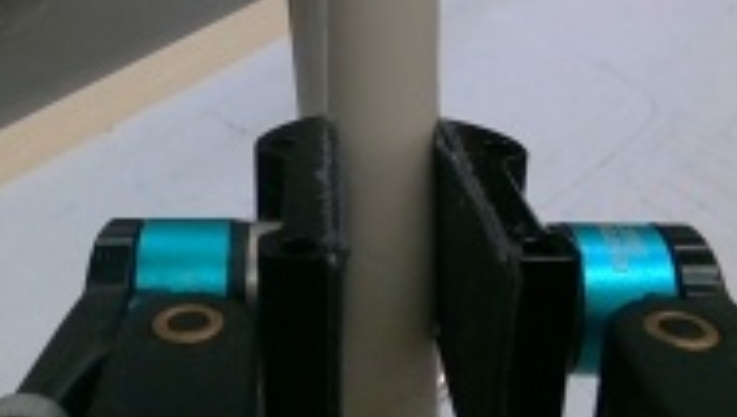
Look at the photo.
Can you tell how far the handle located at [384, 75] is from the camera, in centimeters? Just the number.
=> 10
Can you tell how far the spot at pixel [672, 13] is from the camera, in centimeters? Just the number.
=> 60
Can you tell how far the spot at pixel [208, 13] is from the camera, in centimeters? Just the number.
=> 177
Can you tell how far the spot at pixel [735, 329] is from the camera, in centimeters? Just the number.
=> 7
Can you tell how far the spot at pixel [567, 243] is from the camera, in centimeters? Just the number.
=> 8
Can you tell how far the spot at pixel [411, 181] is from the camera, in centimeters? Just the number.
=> 11
